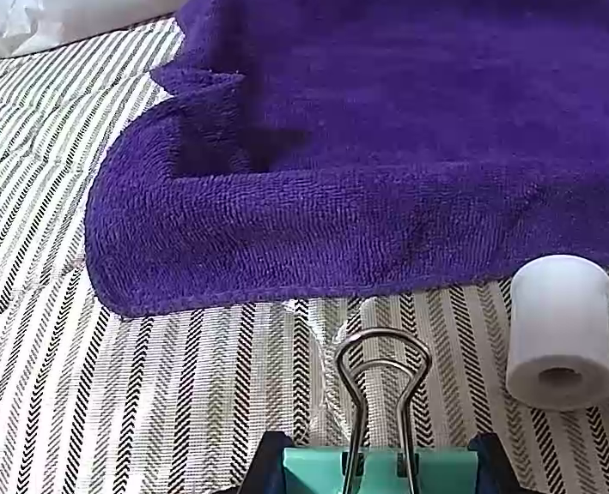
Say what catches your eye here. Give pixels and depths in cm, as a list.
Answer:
- purple towel (474, 123): 20.6 cm
- white roll (560, 333): 11.2 cm

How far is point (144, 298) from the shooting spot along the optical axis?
0.498 ft

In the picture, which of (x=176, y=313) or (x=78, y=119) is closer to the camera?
(x=176, y=313)

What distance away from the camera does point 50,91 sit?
27.8 cm

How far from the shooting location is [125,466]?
0.122m

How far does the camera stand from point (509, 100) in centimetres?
21.9

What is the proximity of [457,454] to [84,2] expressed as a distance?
339 millimetres

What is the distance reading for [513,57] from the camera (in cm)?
25.3

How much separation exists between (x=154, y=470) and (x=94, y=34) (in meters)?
0.313

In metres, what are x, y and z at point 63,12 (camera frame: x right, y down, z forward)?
(-0.164, -0.160, 0.303)

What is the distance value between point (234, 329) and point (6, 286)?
0.095m

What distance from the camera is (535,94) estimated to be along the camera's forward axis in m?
0.223

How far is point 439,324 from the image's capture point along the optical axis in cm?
14.4

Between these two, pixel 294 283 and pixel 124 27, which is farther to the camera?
pixel 124 27

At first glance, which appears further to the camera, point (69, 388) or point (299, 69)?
point (299, 69)

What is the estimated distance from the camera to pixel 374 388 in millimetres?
132

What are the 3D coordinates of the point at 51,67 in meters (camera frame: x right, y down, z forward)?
(-0.168, -0.121, 0.305)

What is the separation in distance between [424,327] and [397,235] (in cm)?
2.8
